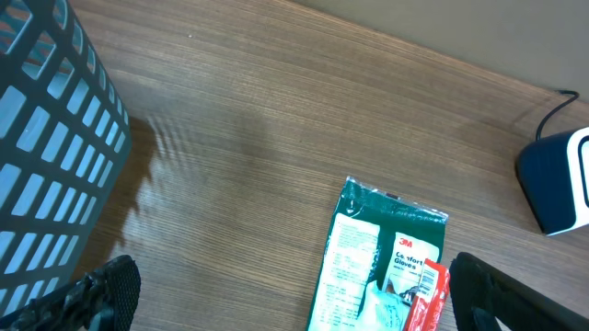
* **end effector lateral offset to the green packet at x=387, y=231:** right by 4.2in
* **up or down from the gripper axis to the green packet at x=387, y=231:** down
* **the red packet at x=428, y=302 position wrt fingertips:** right by 5.8in, then down by 8.2in, then forward by 6.2in
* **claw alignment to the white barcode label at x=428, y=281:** right by 5.9in, then down by 7.6in
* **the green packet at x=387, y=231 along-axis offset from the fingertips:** 8.1in
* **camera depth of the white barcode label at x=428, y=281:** 13.2in
